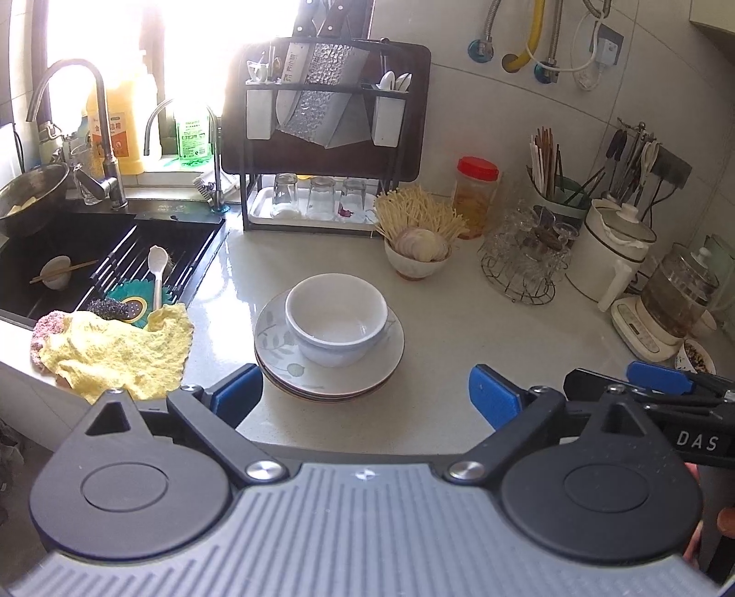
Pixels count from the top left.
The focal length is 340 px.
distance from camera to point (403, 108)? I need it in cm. 52.8 cm
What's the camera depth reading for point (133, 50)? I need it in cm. 59.5 cm
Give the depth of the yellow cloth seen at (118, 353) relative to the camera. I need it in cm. 38.0 cm
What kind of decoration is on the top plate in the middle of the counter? A grey leaf pattern
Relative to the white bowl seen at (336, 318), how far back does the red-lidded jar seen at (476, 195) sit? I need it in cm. 24.3 cm
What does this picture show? A gripper with blue pads faces a kitchen counter holding stacked dishes, glasses, utensils and a kettle, with a dark sink on the left.
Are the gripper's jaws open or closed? The gripper's jaws are open.
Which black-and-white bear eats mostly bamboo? The giant panda eats mostly bamboo.
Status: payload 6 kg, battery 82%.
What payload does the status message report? The reported payload is 6 kg.
